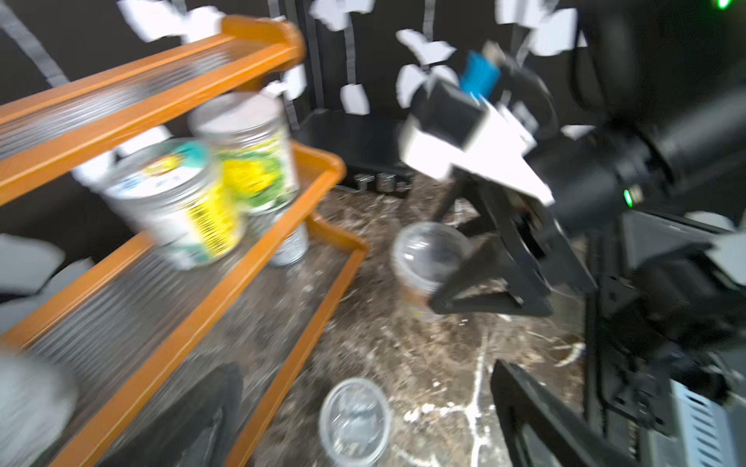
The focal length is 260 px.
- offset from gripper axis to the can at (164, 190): left 6.1 inches and up 0.8 inches
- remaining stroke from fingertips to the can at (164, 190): 5.1 inches
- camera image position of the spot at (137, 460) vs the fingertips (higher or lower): lower
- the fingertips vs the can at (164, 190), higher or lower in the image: lower
